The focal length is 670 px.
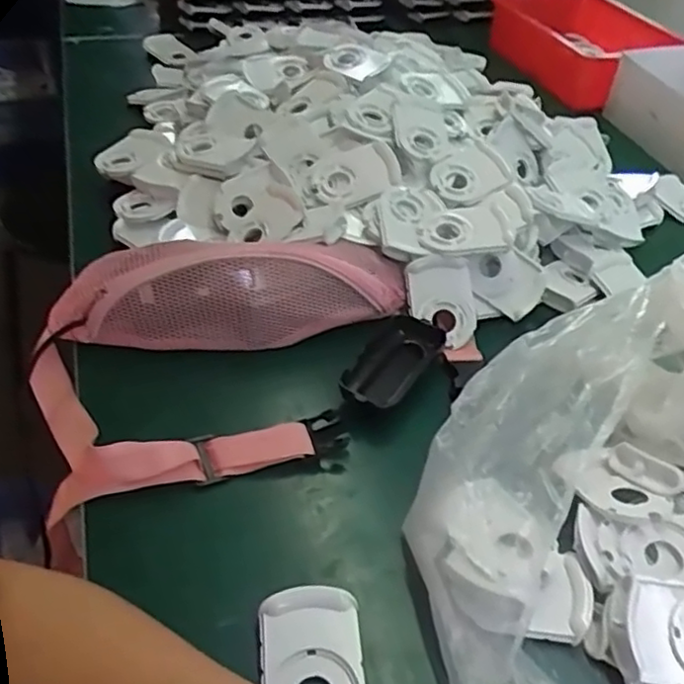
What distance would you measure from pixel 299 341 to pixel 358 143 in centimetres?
22.2

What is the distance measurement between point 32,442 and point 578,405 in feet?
4.53

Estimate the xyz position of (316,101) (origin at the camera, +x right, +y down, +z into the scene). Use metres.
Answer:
(-0.027, -0.261, 0.723)

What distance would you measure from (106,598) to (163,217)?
0.40 meters

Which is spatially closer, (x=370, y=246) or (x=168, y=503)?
(x=168, y=503)

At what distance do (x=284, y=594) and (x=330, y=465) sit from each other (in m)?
0.12

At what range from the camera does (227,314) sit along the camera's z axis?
54.2 centimetres

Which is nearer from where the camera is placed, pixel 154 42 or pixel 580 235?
pixel 580 235

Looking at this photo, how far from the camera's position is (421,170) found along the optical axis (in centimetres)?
66.5

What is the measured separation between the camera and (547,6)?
120.1 cm

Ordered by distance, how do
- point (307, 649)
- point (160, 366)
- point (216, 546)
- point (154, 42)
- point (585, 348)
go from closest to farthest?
point (307, 649) → point (216, 546) → point (585, 348) → point (160, 366) → point (154, 42)

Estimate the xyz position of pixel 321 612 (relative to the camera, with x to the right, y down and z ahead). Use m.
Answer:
(-0.012, 0.159, 0.393)

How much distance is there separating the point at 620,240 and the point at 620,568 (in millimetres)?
417

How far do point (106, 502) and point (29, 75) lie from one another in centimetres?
196.3

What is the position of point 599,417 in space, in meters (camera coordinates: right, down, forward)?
(0.172, 0.050, 0.445)

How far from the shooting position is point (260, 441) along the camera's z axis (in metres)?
0.48

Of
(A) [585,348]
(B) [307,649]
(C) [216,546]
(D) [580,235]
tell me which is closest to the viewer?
(B) [307,649]

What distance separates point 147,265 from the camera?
529 mm

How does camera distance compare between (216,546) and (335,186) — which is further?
(335,186)

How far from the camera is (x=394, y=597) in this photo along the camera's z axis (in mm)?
427

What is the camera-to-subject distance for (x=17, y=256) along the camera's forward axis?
1239 millimetres

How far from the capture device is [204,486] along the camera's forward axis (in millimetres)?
464

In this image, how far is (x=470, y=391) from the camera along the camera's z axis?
19.70 inches
